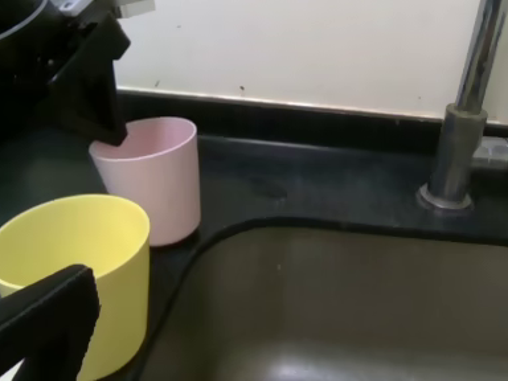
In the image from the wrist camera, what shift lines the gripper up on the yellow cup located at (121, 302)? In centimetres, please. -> left: 9.6 cm / down: 9.6 cm
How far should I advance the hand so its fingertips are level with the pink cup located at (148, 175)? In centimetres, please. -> 17.7 cm
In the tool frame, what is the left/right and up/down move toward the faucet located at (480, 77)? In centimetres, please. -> right: 14.4 cm / down: 4.7 cm
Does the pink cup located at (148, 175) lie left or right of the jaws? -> left
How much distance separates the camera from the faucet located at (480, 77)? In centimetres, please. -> 37.1 cm
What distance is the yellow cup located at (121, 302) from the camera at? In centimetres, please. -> 21.9 cm
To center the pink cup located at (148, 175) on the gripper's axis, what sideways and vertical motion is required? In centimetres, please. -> left: 11.0 cm / down: 7.9 cm
